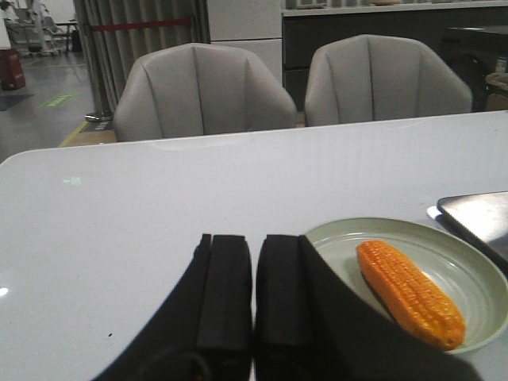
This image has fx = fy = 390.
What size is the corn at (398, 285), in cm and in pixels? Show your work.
Physical span ≈ 12.5 cm
Edge pixels: (358, 245), (457, 345)
Span in the image = sqrt((457 - 358)^2 + (345 - 245)^2) = 141 px
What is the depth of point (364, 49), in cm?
120.4
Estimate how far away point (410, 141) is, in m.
0.785
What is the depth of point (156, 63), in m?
1.083
